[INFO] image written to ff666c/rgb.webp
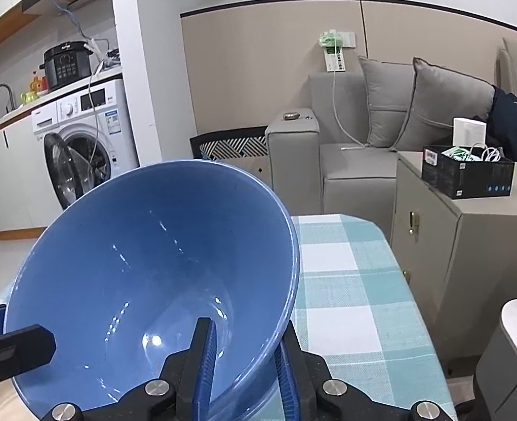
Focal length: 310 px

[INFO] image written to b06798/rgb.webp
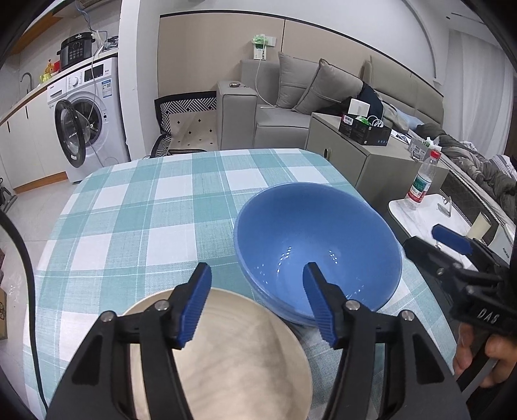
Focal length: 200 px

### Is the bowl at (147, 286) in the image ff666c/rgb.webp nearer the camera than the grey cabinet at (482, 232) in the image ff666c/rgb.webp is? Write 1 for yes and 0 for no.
1

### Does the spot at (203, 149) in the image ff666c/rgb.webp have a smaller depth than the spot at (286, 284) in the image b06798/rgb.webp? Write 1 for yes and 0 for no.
0

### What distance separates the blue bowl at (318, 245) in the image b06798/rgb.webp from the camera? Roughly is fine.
241mm

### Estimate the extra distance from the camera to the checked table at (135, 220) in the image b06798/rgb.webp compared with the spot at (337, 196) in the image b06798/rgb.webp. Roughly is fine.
70mm

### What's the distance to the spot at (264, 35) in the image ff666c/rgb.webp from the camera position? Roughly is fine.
1581mm

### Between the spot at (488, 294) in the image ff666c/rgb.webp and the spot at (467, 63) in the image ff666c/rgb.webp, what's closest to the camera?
the spot at (488, 294) in the image ff666c/rgb.webp

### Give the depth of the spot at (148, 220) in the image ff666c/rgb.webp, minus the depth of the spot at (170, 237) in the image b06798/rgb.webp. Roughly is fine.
-80mm

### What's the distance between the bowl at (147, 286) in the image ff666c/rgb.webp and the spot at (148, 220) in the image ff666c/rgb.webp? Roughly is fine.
46mm

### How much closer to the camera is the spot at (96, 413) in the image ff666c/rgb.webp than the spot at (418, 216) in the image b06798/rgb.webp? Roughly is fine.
472mm

